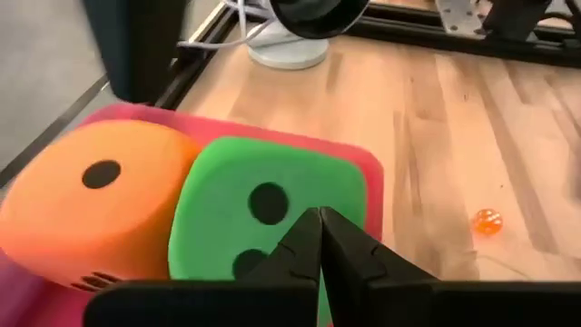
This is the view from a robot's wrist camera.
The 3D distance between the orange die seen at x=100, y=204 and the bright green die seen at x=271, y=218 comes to 3.1 inches.
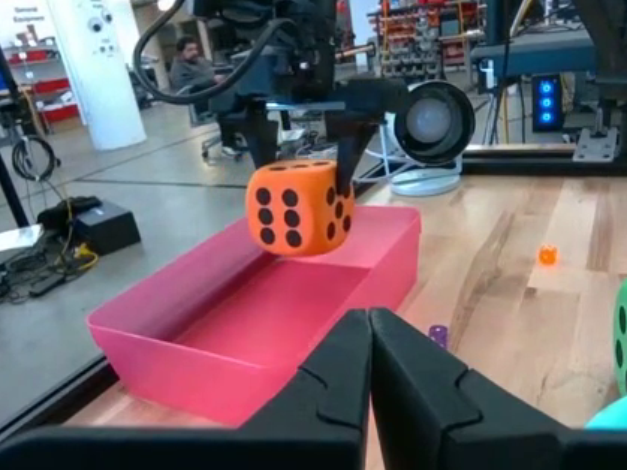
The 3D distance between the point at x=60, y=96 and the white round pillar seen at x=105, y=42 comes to 39.7 inches.
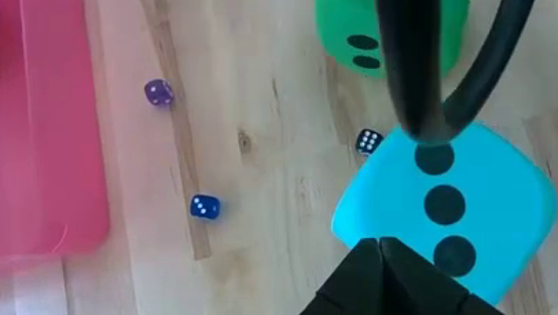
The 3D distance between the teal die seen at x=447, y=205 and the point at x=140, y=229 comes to 8.1 inches.
